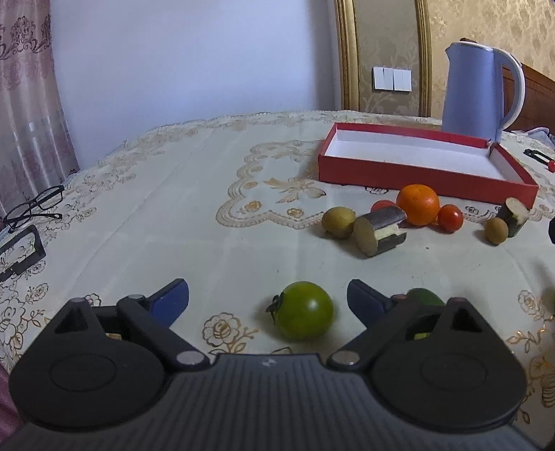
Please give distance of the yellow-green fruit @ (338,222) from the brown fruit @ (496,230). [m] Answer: 0.162
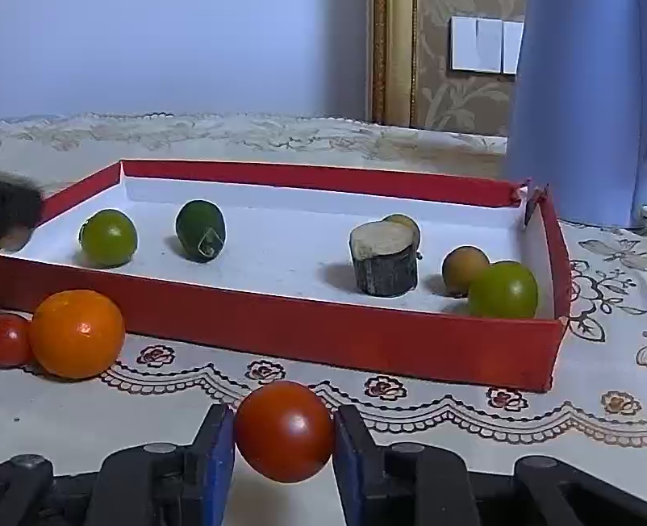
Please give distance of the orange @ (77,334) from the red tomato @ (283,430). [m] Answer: 0.150
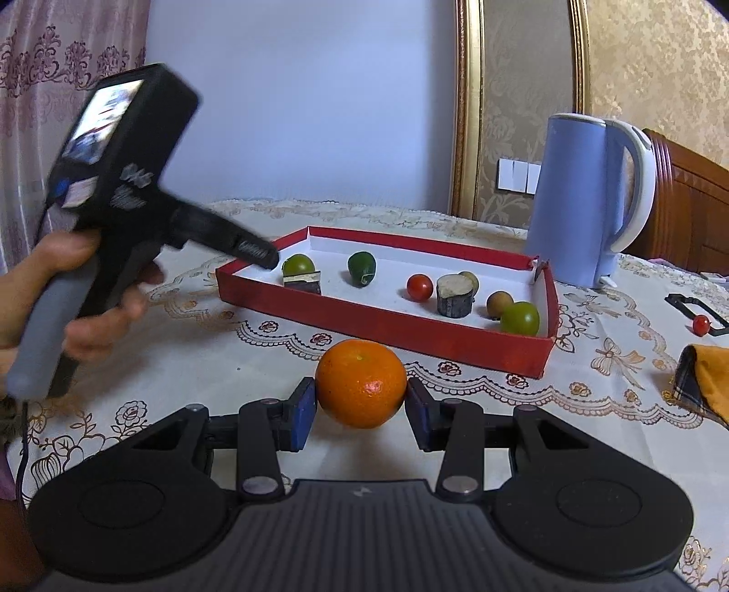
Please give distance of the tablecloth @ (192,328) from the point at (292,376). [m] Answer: 0.122
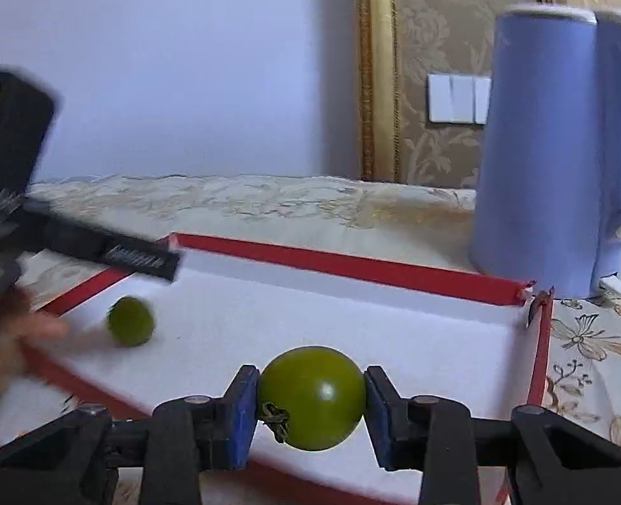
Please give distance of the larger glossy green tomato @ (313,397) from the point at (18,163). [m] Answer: 0.161
